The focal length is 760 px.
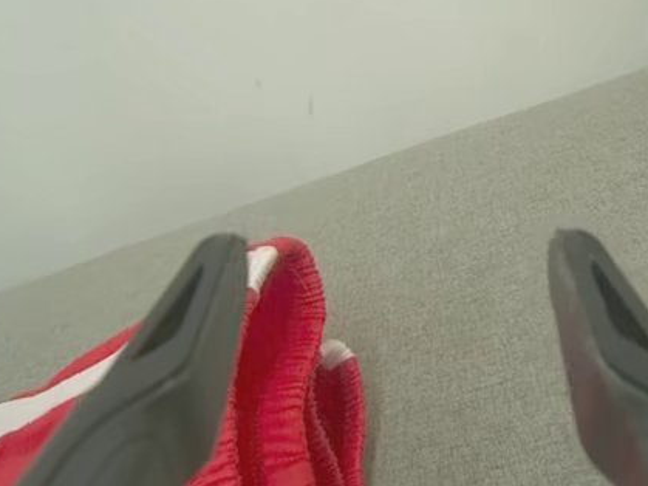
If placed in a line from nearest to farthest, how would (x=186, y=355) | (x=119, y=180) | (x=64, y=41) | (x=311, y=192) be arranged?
(x=186, y=355) < (x=311, y=192) < (x=64, y=41) < (x=119, y=180)

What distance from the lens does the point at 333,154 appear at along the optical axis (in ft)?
2.082

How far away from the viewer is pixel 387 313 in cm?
31.4

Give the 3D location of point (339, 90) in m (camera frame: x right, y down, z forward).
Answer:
(0.013, -0.122, 0.606)

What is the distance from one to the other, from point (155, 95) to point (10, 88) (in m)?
0.116

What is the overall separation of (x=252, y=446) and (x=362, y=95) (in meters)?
0.430

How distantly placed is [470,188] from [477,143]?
0.059 m

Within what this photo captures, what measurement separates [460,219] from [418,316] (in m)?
0.068

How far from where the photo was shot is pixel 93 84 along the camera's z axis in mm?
624

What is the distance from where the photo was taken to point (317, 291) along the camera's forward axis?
252 millimetres

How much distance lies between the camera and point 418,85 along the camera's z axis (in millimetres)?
596

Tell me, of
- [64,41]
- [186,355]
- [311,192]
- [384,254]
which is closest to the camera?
[186,355]

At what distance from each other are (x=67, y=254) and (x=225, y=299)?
0.647 metres

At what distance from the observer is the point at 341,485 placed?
0.235 meters

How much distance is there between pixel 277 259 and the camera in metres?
0.245

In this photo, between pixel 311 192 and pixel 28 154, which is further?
pixel 28 154

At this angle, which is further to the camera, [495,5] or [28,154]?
[28,154]

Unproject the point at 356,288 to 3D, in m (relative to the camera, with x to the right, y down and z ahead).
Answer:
(0.015, 0.020, 0.339)

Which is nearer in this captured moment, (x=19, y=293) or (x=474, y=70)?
(x=19, y=293)

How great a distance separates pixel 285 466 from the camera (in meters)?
0.214

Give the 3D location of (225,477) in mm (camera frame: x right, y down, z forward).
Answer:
(-24, 58, 198)

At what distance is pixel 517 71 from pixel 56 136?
1.248ft

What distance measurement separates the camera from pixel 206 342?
0.091 meters
